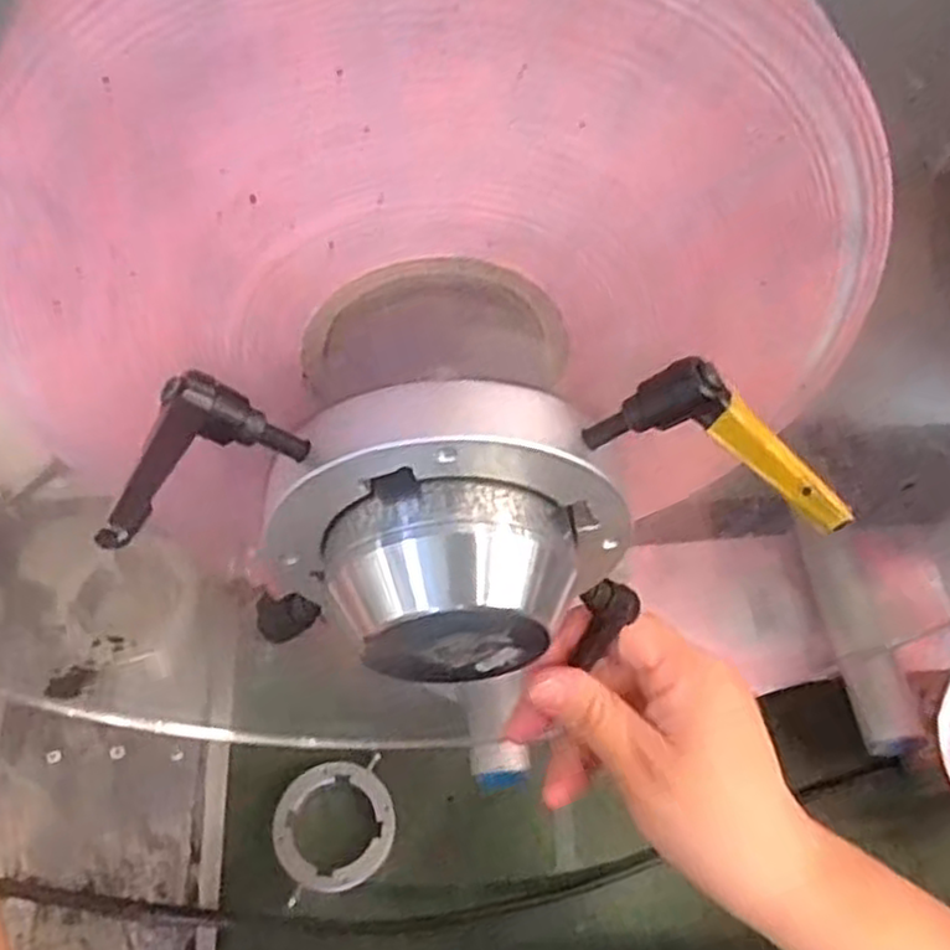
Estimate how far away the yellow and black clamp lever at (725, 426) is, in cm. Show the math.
Edge pixels: (582, 430), (851, 523)
Real size ≈ 7.1 cm
Apparent size = √((851 - 582)² + (523 - 430)²) = 285 px
Focal length ≈ 870 px
Depth = focal length × real size / apparent size = 870 × 7.1 / 285 = 21.7 cm
